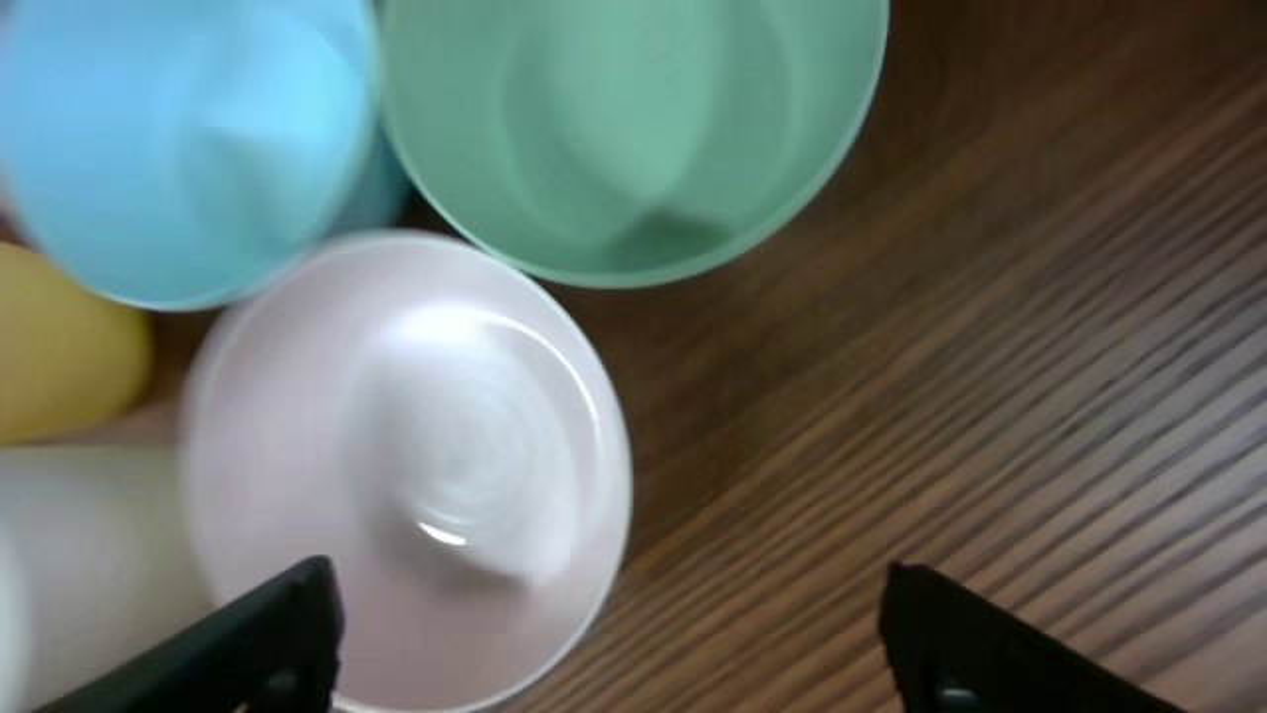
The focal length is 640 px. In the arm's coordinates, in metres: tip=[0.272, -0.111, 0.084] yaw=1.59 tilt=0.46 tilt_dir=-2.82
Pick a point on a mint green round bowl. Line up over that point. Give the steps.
Mint green round bowl: pixel (622, 131)
Going straight down, the gripper lands at: (677, 475)
Error right in the image ≈ -0.017 m
Error up in the image ≈ 0.102 m
Image right, in the arm's axes = (cos(yaw), sin(yaw)) = (cos(1.59), sin(1.59)) = (-0.019, 1.000)
Image up, in the arm's axes = (-sin(yaw), cos(yaw)) = (-1.000, -0.019)
Move = error right × image right + error up × image up = -0.017 × (-0.019, 1.000) + 0.102 × (-1.000, -0.019) = (-0.102, -0.019) m
Target = tip + move = (0.272, -0.111) + (-0.102, -0.019) = (0.170, -0.130) m
Length of the move = √((-0.102)² + (-0.019)²) = 0.104 m
Lined up already (within 0.02 m)? 0.104 ≥ 0.02, so no
